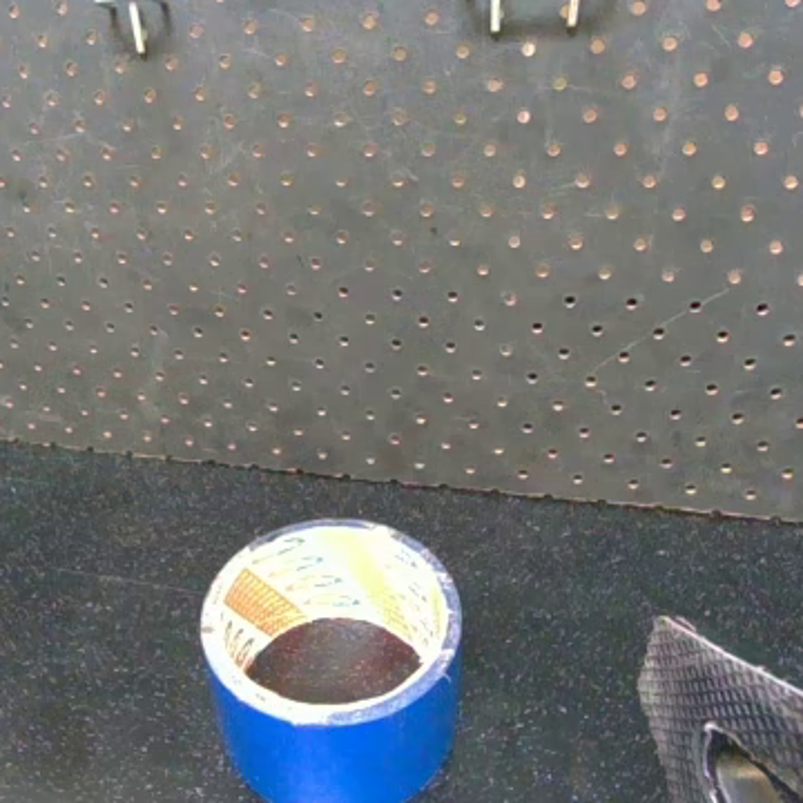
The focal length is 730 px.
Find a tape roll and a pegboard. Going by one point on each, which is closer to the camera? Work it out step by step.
Tape roll: at (360, 750), depth ≈ 21.9 cm
Pegboard: at (596, 259), depth ≈ 31.8 cm
Depths: 21.9 < 31.8
Closer: tape roll
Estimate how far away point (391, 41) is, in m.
0.302
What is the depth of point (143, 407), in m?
0.415
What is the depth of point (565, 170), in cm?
30.6
